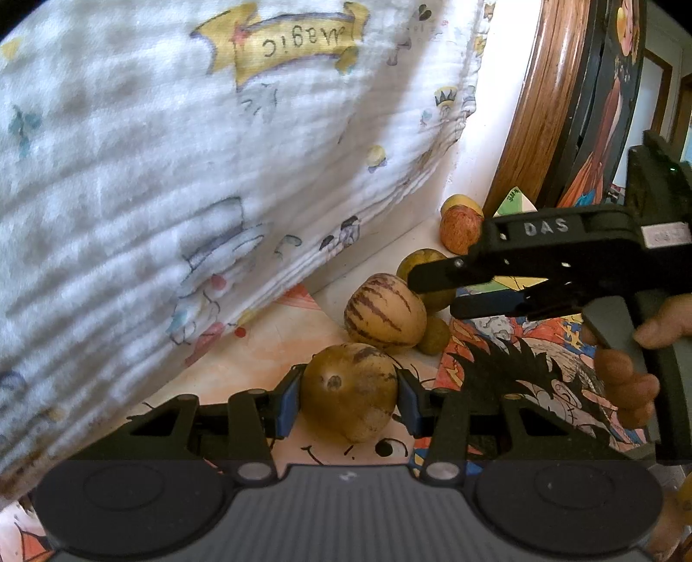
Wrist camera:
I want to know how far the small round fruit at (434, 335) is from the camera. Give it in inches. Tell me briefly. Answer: Roughly 8.4in from the viewpoint.
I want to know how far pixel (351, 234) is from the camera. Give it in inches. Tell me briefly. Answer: Roughly 7.6in from the viewpoint.
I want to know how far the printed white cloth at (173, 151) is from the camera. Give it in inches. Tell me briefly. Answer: Roughly 2.5in from the viewpoint.
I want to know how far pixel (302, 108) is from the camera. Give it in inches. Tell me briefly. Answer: Roughly 3.6in from the viewpoint.
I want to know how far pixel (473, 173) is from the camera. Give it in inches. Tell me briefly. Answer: Roughly 17.3in from the viewpoint.
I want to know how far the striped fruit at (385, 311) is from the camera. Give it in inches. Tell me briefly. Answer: Roughly 7.3in from the viewpoint.
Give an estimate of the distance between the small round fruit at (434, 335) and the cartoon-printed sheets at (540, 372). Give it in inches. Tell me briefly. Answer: That's roughly 4.4in.
